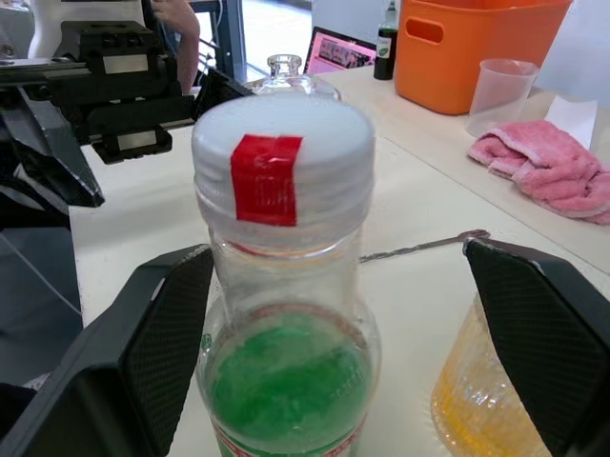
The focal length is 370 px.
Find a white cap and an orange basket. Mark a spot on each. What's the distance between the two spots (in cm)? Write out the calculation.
White cap: pixel (335, 156), depth ≈ 6.2 cm
Orange basket: pixel (445, 35), depth ≈ 51.3 cm
Difference across the image ≈ 31.8 cm
Depth difference = 51.3 - 6.2 = 45.1 cm
Total distance = √(difference across the image² + depth difference²) = √(31.8² + 45.1²) = 55.2 cm
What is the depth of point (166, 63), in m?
0.167
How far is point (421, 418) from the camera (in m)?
0.217
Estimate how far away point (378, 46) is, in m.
0.681
